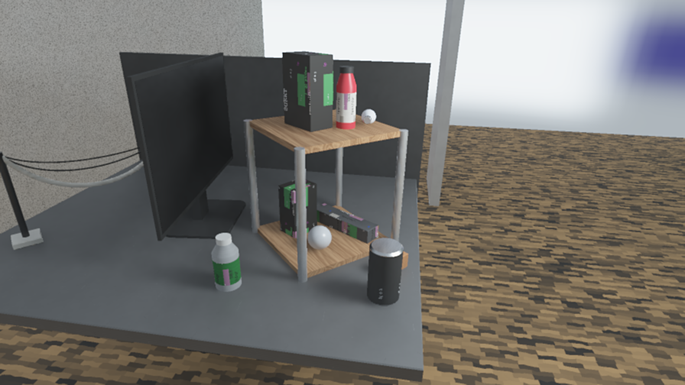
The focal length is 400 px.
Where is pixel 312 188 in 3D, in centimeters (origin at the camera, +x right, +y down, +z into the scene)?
(-7.5, -1.0, 100.1)

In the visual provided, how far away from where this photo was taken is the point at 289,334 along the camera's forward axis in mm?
724

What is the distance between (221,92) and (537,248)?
6.798 feet

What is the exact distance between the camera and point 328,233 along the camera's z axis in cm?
94.5

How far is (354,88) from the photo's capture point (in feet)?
2.82

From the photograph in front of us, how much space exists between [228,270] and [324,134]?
342 millimetres

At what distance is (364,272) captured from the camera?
35.57 inches

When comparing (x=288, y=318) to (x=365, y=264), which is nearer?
(x=288, y=318)

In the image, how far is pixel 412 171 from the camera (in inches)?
55.99

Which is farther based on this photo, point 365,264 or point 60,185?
point 60,185

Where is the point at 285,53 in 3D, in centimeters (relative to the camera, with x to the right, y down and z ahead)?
(-12.1, -29.6, 85.4)

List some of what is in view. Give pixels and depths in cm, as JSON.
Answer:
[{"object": "box", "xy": [347, 223], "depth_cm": 101.6}, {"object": "bottle", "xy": [226, 263], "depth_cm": 80.5}]

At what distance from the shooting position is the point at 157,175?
81.3 centimetres

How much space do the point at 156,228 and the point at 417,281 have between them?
56.3cm

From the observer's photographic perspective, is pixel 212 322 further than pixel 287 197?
No

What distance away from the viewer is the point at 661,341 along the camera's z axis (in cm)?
174.0

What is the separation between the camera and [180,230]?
1.04 metres

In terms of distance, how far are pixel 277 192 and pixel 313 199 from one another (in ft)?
1.03
